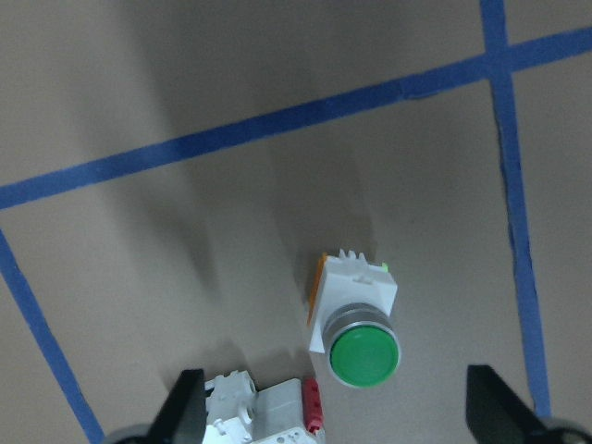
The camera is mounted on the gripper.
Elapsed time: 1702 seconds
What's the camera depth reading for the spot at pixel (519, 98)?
18.6 cm
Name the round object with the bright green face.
A green-topped cylinder, possibly a push button
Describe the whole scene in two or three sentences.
A camera looks down on a plain greyish-beige surface marked with strips of blue tape that form a grid. Near the middle is a white blocky piece with a round, green-topped cylinder against it, and more white pieces and a small red item sit at the bottom edge. Dark, blurry gripper fingers show at the bottom of the view.
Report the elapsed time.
1702 seconds
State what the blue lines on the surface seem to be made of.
Adhesive tape
